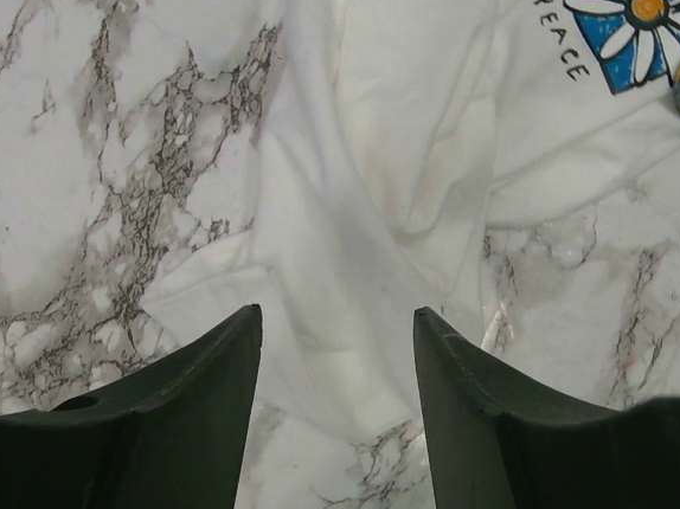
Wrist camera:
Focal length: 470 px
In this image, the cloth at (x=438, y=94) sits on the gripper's right.
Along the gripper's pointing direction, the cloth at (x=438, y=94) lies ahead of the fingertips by fifteen centimetres.
